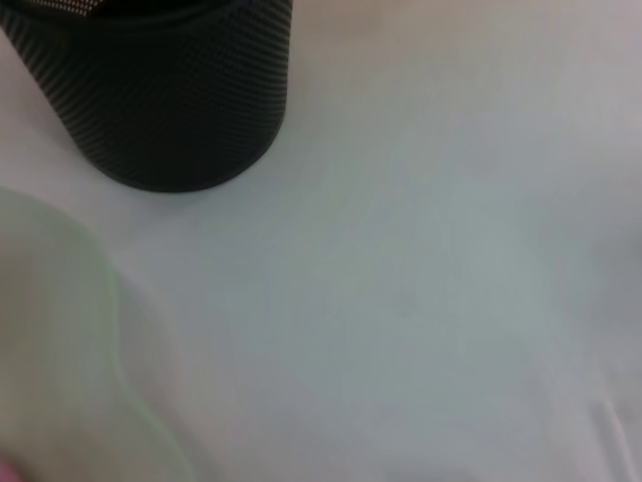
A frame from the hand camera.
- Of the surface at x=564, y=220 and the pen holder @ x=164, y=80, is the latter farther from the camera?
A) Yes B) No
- B
